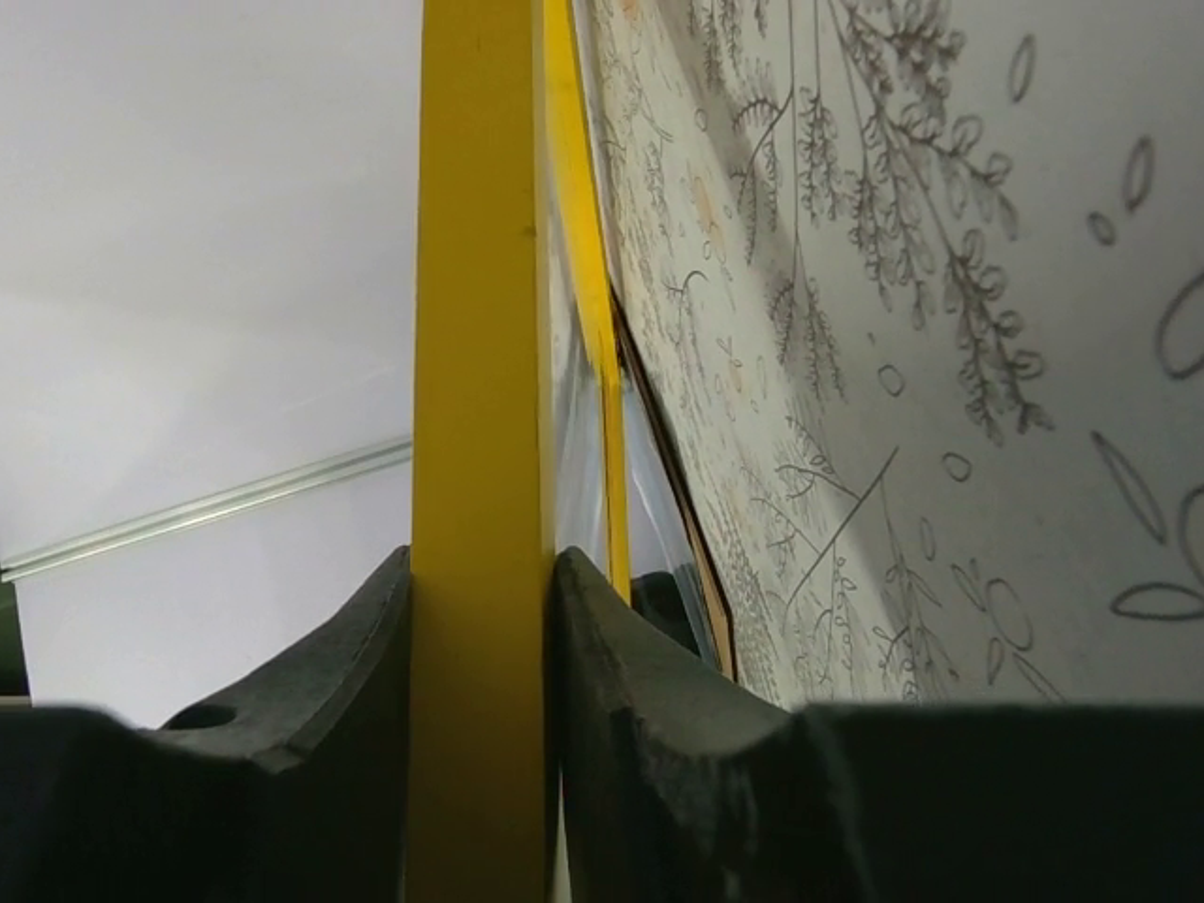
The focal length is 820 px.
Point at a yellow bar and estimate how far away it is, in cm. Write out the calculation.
Position in the image: (482, 367)
Endpoints: (415, 450), (549, 452)
Size in pixels = √((549 − 415)² + (452 − 450)²) = 134 px
True size ≈ 2.0 cm
Depth = focal length × true size ÷ size in pixels = 820 × 2.0 ÷ 134 = 12.2 cm
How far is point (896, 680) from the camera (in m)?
0.13
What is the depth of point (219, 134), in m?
0.53
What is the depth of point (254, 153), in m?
0.55
